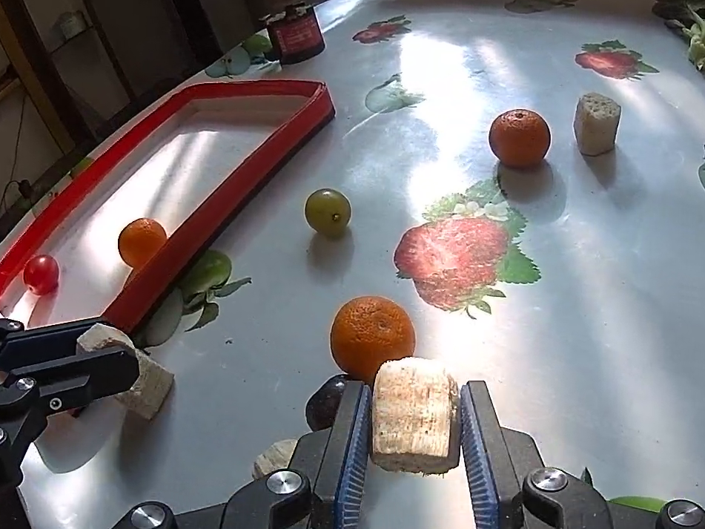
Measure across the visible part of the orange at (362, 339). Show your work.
True size ≈ 3.4 cm
Edges: (334, 359), (404, 311)
Size in pixels = √((404 - 334)² + (359 - 311)²) = 85 px
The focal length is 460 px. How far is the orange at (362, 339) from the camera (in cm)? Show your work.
Distance from the camera = focal length × true size / size in pixels = 460 × 3.4 / 85 = 18.4 cm
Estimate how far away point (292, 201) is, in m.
0.287
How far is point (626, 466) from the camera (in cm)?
14.6
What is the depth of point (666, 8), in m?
0.396
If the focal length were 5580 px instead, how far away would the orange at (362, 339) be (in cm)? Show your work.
Distance from the camera = focal length × true size / size in pixels = 5580 × 3.4 / 85 = 223.2 cm
